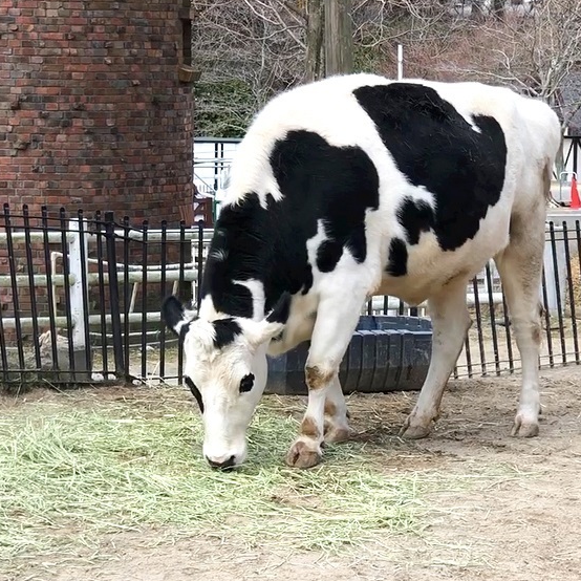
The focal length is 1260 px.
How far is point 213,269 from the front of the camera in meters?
7.29

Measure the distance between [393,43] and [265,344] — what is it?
1187 inches

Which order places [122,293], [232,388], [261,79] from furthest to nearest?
[261,79] → [122,293] → [232,388]

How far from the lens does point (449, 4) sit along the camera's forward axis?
38.0 metres

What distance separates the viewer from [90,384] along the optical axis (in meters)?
10.0

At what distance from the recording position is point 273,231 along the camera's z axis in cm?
735

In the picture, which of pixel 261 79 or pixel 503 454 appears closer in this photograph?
pixel 503 454

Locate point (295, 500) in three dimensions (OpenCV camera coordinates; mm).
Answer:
(25, 1119, 6717)

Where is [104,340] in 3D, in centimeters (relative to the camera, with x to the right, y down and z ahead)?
(-150, 40, 1020)

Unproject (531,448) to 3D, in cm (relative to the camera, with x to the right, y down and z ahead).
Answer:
(155, 101, 810)

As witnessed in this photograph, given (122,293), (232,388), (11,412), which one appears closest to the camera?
(232,388)

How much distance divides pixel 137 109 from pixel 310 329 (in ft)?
23.1

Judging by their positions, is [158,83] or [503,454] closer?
[503,454]

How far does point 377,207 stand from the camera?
7626 millimetres

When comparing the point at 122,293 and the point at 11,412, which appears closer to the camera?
the point at 11,412

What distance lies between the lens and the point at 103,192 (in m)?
13.9

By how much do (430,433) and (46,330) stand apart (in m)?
4.92

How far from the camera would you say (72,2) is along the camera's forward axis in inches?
529

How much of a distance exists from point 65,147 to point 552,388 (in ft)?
20.2

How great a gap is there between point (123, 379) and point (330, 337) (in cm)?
315

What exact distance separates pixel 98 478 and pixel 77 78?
7436 mm

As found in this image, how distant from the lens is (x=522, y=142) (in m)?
8.61

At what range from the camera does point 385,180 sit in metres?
7.69
